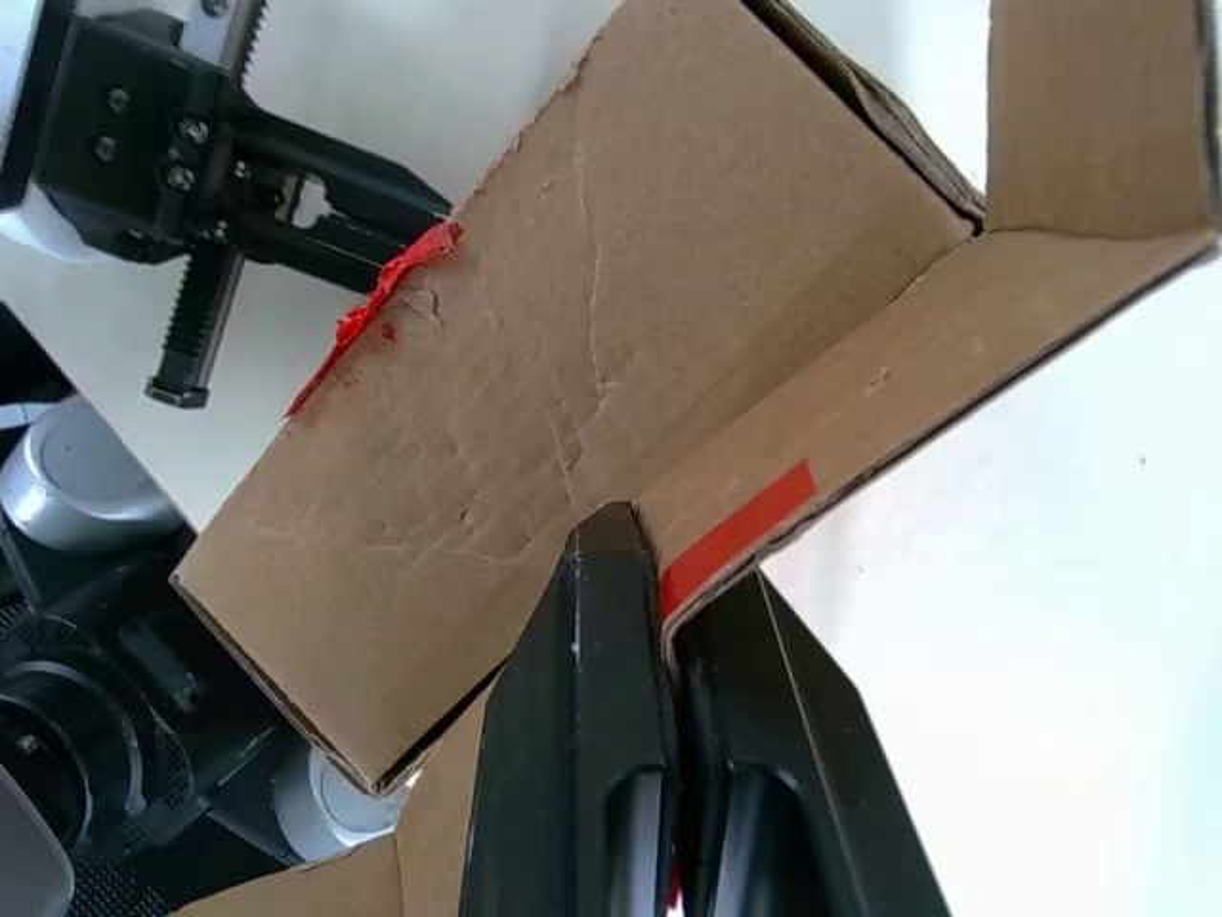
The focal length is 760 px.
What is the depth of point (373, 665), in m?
0.12
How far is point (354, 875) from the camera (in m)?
0.12
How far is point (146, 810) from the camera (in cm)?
33.4
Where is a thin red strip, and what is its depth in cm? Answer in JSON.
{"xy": [736, 530], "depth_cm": 6.8}
